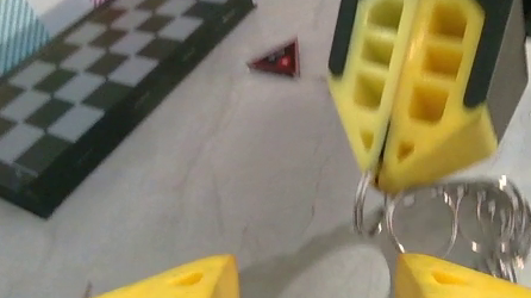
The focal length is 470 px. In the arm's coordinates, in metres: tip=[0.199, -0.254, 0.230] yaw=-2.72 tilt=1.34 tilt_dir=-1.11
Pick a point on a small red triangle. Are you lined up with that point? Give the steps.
Small red triangle: pixel (276, 59)
Where the gripper would land, going straight down: below the picture
Error right in the picture: about -0.072 m
Error up in the picture: about 0.377 m
Picture right, in the arm's axes = (cos(yaw), sin(yaw)) = (cos(-2.72), sin(-2.72)) = (-0.912, -0.409)
Picture up, in the arm's axes = (-sin(yaw), cos(yaw)) = (0.409, -0.912)
Move = error right * picture right + error up * picture up = -0.072 * (-0.912, -0.409) + 0.377 * (0.409, -0.912) = (0.220, -0.314) m
Goal = tip + move = (0.199, -0.254) + (0.220, -0.314) = (0.419, -0.568) m
Length of the move = sqrt(0.220^2 + (-0.314)^2) = 0.383 m
Lined up (within 0.02 m)? 0.383 >= 0.02, so no
